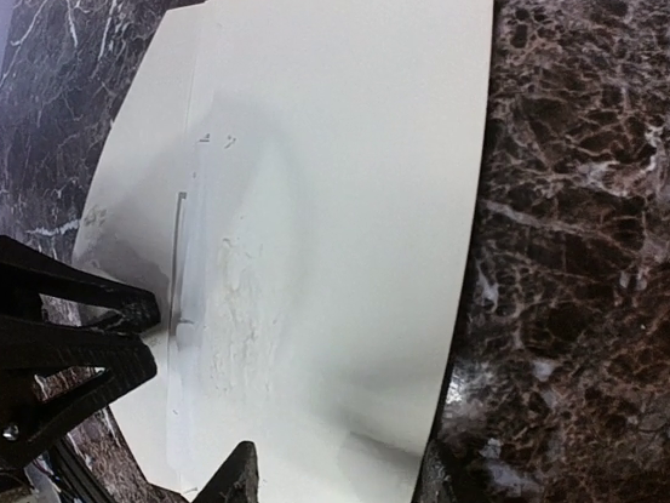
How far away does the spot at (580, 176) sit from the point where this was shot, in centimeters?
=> 7.3 cm or so.
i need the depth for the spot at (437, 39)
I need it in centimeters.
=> It's about 8.7 cm away.
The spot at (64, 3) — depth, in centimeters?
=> The depth is 24.3 cm.
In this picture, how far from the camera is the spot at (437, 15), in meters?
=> I'd estimate 0.087 m.
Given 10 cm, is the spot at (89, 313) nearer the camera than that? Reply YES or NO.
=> NO.
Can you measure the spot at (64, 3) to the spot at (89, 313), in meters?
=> About 0.248 m, straight-line.
